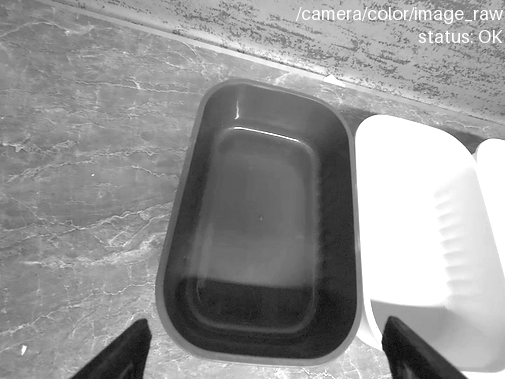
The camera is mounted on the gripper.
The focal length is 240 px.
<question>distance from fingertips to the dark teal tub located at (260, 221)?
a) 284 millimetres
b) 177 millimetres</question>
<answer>b)</answer>
